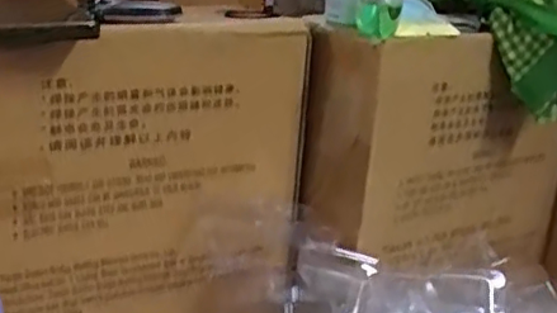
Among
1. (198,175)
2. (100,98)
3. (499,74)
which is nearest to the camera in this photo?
(100,98)

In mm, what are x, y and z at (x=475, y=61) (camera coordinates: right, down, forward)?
(164, -81, 628)

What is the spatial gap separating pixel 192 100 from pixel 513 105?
0.993 ft

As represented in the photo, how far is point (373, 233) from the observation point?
2.035 feet

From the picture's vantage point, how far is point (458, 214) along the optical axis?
0.690m

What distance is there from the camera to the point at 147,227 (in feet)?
1.904

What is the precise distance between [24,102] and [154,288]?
0.198m

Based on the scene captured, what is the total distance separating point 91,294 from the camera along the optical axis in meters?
0.570

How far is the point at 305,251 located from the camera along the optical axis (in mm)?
581

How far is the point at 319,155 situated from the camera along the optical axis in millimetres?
643

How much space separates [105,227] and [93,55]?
14.1cm

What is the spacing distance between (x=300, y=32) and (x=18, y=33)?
233 millimetres

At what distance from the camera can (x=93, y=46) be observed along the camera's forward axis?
1.623 ft

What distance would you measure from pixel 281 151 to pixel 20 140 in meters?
0.218

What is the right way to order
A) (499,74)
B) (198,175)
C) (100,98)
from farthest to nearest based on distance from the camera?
1. (499,74)
2. (198,175)
3. (100,98)

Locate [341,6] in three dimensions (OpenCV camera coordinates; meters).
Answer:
(0.053, -0.127, 0.617)

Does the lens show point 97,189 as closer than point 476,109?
Yes

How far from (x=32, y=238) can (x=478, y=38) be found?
395 millimetres

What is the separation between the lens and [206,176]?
1.929 ft

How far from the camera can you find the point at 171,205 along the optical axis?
1.916ft

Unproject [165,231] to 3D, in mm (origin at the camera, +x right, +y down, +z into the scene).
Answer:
(-92, 61, 589)

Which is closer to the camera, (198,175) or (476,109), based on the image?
(198,175)
